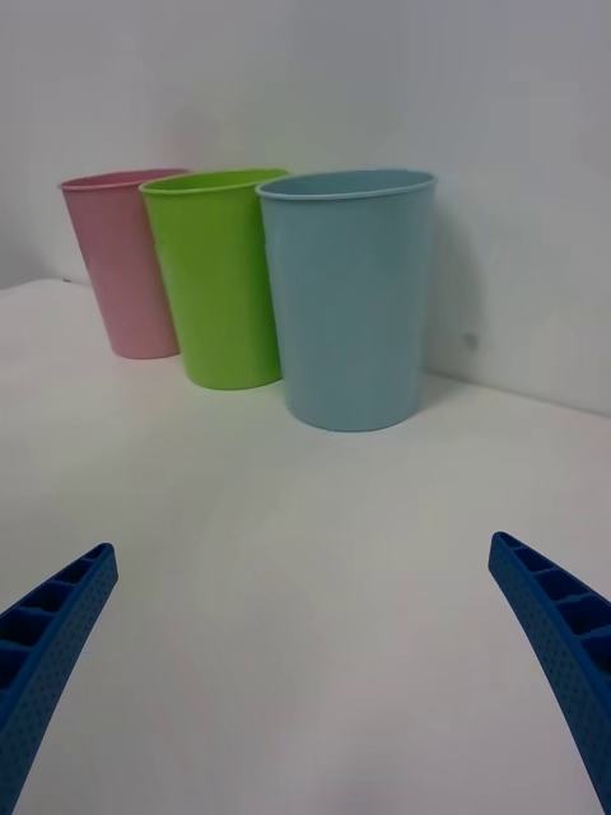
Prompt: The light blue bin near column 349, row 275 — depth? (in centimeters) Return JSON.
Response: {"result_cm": 42.4}

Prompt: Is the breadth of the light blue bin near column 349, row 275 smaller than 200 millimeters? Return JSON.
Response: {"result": true}

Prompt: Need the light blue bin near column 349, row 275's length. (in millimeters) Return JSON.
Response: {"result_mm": 262}

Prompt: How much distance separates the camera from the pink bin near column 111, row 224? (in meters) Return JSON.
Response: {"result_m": 0.587}

